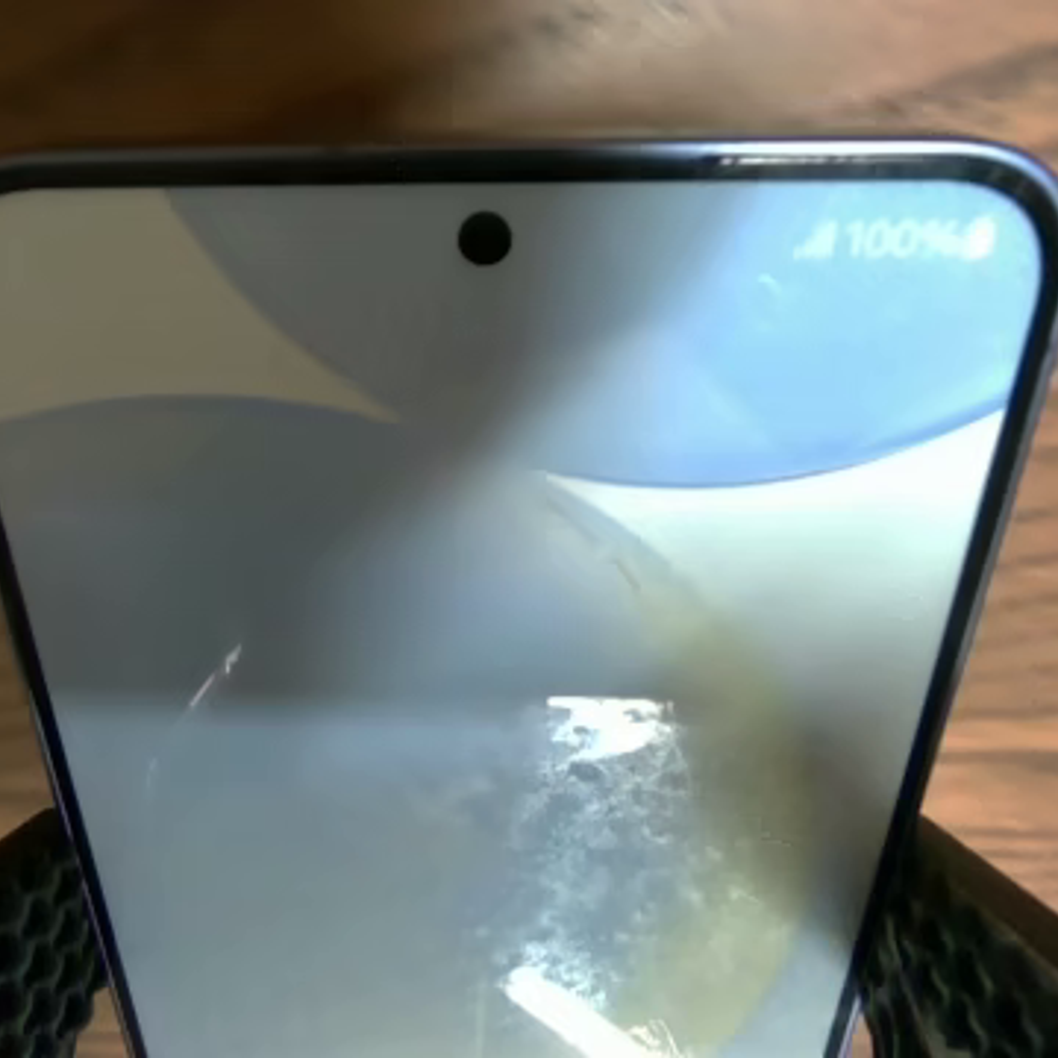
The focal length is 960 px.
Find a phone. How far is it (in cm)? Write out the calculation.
Location: (495, 451)
Edge pixels: (6, 610), (979, 595)
Apparent size = √((979 - 6)² + (610 - 595)²) = 973 px
Physical size ≈ 7.5 cm
Depth = focal length · physical size / apparent size = 960 · 7.5 / 973 = 7.4 cm
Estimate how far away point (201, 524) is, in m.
0.071
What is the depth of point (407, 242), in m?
0.062
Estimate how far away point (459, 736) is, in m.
0.079
